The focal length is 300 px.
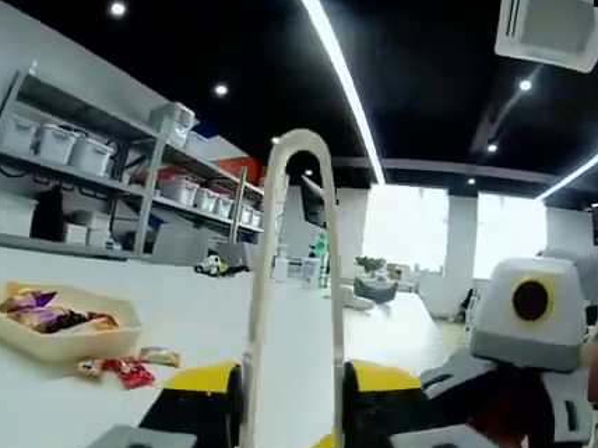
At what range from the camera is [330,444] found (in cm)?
10.1

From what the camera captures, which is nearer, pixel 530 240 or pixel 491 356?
pixel 491 356

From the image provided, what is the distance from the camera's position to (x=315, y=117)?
405.8 centimetres

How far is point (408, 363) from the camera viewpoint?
1.142 ft

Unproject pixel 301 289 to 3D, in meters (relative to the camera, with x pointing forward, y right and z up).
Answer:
(1.179, 0.009, -0.266)

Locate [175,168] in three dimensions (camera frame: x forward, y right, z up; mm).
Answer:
(3317, -1496, 688)

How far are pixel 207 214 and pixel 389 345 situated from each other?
291.7 centimetres

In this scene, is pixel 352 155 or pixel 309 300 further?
pixel 352 155

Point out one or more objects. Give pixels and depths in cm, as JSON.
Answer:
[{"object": "shallow beige container", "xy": [59, 321], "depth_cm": 18.7}]

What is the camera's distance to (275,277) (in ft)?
4.525

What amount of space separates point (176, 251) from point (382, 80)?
9.182 ft

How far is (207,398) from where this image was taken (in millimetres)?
77

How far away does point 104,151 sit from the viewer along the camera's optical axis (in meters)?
1.843

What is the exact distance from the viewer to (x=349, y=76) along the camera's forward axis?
95.15 inches

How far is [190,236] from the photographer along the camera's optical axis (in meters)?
2.288

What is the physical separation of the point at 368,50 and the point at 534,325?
3087 millimetres

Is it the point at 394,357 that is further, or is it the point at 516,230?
the point at 516,230

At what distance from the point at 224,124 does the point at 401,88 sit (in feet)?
8.577
